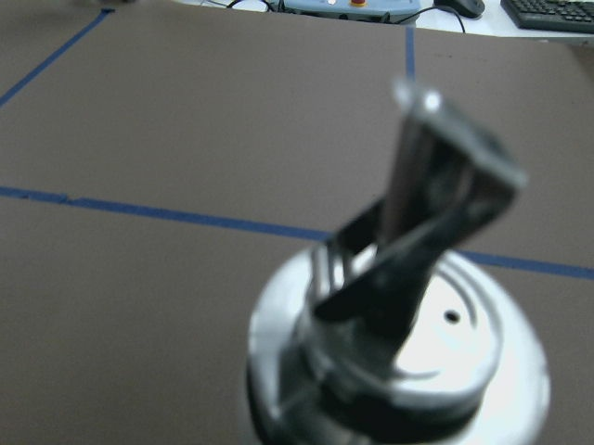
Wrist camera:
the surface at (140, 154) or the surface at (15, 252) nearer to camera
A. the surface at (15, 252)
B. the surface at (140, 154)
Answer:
A. the surface at (15, 252)
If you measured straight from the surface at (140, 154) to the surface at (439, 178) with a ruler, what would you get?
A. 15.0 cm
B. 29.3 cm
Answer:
B. 29.3 cm
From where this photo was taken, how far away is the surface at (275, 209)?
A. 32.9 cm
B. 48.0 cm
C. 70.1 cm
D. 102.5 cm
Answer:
A. 32.9 cm
